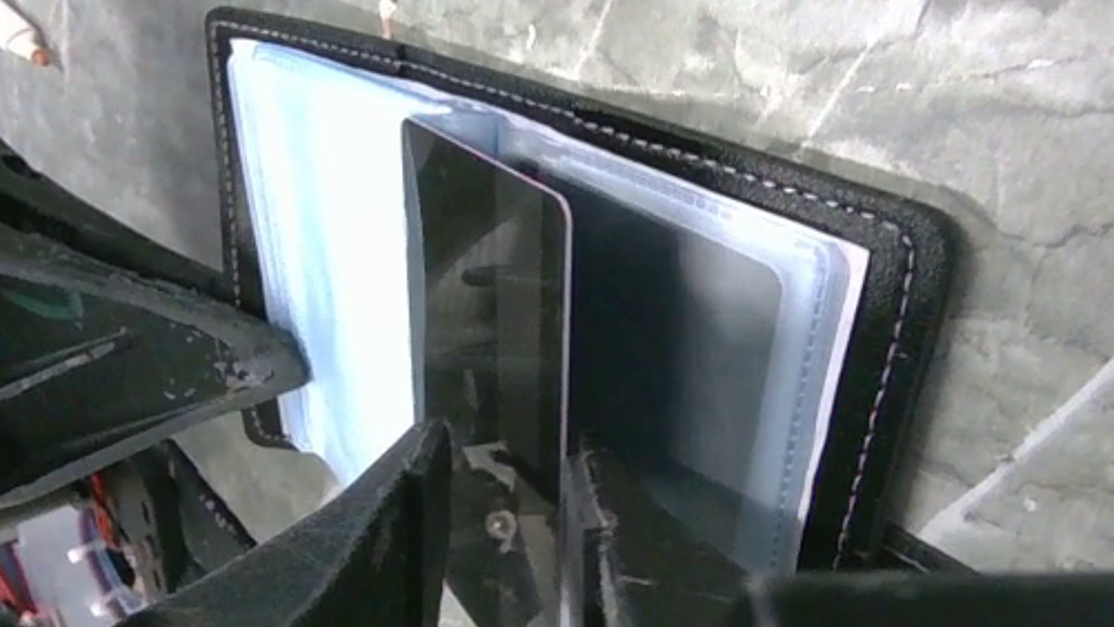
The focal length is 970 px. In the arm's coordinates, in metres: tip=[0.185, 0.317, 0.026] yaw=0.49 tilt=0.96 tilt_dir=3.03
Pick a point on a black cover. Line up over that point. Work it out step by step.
Black cover: at (897, 227)
Where the gripper would land: (533, 439)
Error right in the picture ~ 0.052 m
Error up in the picture ~ 0.045 m
Picture right, in the arm's axes = (cos(yaw), sin(yaw)) = (cos(0.49), sin(0.49)) = (0.882, 0.471)
Picture up, in the arm's axes = (-sin(yaw), cos(yaw)) = (-0.471, 0.882)
Move = error right * picture right + error up * picture up = 0.052 * (0.882, 0.471) + 0.045 * (-0.471, 0.882) = (0.025, 0.064) m
New position = tip + move = (0.185, 0.317) + (0.025, 0.064) = (0.210, 0.381) m
Length of the move = sqrt(0.025**2 + 0.064**2) = 0.069 m
Lined up to begin with (within 0.02 m)? 0.069 >= 0.02, so no
